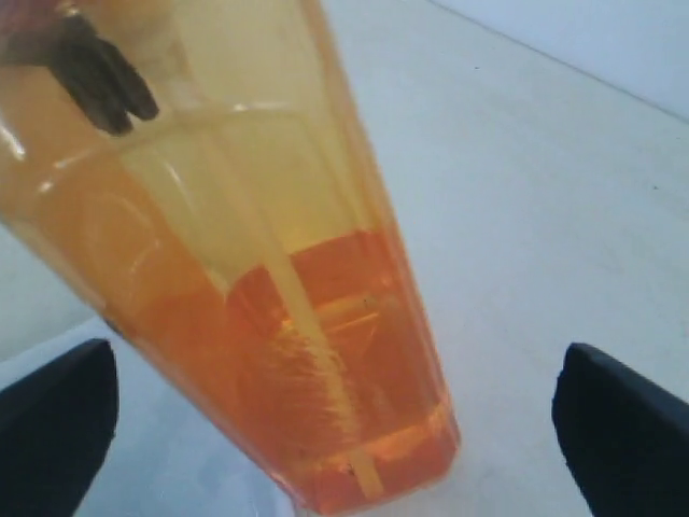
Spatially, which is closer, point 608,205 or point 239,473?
point 239,473

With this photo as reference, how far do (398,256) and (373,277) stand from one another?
0.02m

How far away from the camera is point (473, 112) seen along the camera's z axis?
0.40 m

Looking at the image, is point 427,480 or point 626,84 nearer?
point 427,480

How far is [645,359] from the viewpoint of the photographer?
0.24 metres

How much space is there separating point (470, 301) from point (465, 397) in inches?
2.16

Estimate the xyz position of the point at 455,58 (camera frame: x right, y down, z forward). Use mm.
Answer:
(96, -151, 454)

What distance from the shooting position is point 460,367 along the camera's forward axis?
0.26 metres

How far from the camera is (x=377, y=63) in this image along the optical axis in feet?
1.59

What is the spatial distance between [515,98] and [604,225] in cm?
14.0

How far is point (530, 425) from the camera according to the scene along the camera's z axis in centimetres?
22.9

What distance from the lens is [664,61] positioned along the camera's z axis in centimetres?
31.7

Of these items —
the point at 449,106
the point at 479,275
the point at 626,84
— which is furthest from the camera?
the point at 449,106

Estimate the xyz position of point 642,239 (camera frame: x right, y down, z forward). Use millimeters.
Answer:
(156, 2, 280)

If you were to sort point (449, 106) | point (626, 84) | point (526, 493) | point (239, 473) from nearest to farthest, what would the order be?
point (526, 493) < point (239, 473) < point (626, 84) < point (449, 106)

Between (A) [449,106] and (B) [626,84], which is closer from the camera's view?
(B) [626,84]

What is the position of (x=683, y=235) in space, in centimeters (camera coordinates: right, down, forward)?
(17.4, -0.1, 27.5)

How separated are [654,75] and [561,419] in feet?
1.00

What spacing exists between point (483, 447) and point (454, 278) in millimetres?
94

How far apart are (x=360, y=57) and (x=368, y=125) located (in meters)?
0.12

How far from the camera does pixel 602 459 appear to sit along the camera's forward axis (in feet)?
0.29

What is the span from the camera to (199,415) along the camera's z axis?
0.27 meters

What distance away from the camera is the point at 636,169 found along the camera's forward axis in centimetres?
31.4
